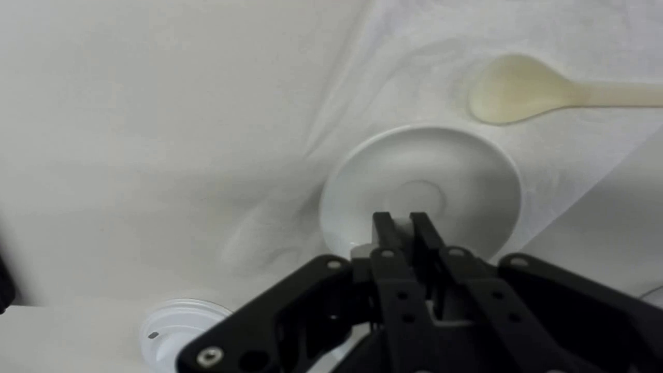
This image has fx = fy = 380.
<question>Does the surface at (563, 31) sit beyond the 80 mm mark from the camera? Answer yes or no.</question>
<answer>yes</answer>
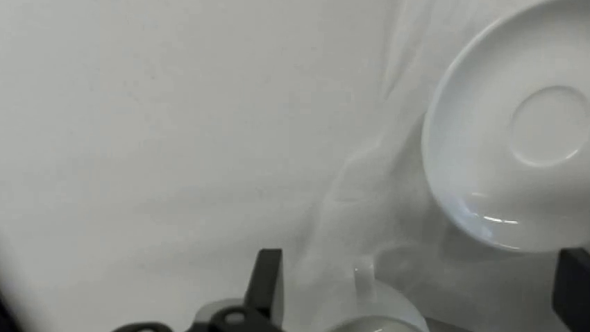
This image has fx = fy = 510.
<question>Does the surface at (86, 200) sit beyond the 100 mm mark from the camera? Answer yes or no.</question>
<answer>yes</answer>
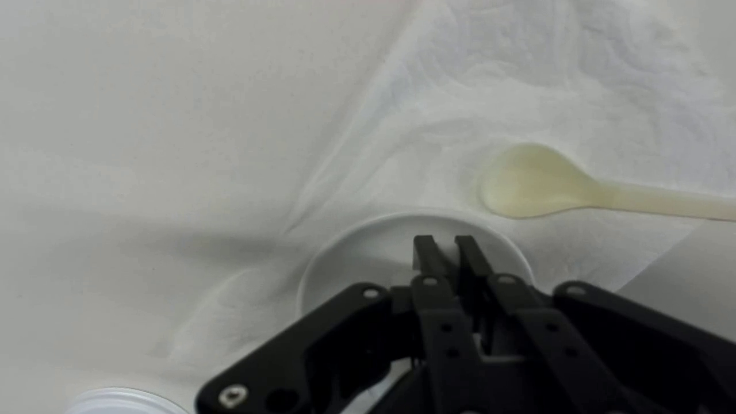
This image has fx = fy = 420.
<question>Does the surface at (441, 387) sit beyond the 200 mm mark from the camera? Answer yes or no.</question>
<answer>no</answer>
